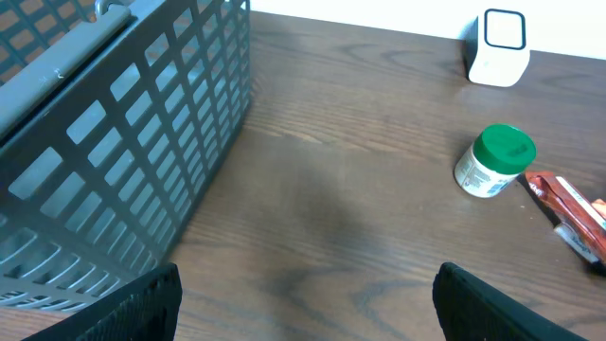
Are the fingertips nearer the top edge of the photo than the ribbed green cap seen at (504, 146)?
no
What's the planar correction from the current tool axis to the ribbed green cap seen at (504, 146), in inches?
right: 9.5 inches, down: 2.6 inches
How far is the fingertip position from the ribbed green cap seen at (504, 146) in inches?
14.7 inches
